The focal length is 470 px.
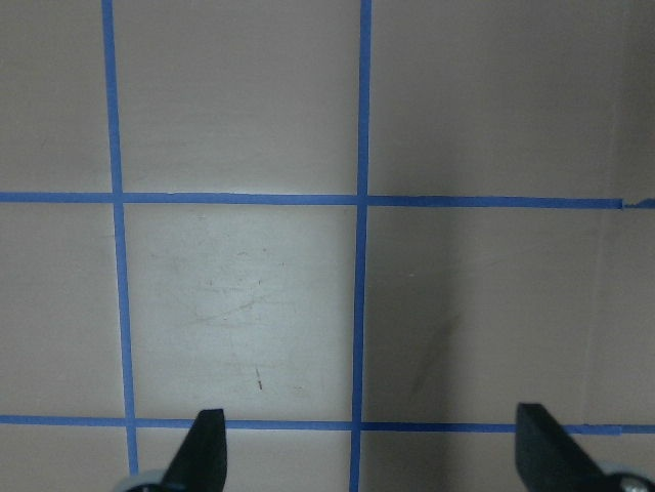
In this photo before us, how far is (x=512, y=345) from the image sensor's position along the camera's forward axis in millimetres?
491

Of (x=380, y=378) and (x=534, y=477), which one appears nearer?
(x=534, y=477)

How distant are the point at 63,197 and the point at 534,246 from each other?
47.3 centimetres

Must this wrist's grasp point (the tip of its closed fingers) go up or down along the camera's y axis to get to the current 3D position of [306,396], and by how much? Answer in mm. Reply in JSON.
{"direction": "down", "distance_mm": 101}

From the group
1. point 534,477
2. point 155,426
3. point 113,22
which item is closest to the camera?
point 534,477

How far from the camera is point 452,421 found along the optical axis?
505 mm

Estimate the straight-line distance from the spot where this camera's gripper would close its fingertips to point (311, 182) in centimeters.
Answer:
33.0

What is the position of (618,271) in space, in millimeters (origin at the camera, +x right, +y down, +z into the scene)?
(290, 26, 478)

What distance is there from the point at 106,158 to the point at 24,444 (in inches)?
12.90

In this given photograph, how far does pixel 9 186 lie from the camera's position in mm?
470

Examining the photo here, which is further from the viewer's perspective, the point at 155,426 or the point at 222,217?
the point at 155,426

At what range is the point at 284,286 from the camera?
483mm

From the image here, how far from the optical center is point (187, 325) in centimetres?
49.1

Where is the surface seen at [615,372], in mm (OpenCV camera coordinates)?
(297, 134, 495)

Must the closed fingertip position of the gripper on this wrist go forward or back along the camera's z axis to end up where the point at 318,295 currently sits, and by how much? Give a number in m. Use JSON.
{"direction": "forward", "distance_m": 0.324}

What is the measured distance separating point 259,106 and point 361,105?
0.098 m

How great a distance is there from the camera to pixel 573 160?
18.13 inches

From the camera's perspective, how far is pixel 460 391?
499 mm

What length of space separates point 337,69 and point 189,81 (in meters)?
0.141

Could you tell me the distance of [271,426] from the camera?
0.508 m

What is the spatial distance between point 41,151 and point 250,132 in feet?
0.680

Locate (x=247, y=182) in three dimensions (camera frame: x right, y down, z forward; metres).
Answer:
(-0.084, -0.061, 0.467)

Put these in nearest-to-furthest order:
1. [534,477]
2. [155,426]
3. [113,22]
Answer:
[534,477], [113,22], [155,426]

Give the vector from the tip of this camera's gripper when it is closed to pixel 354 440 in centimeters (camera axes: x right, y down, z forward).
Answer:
(1.2, 15.1, 34.8)

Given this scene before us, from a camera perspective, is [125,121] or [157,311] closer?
[125,121]

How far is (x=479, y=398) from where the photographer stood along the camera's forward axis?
1.641 feet

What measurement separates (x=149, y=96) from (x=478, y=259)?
0.359m
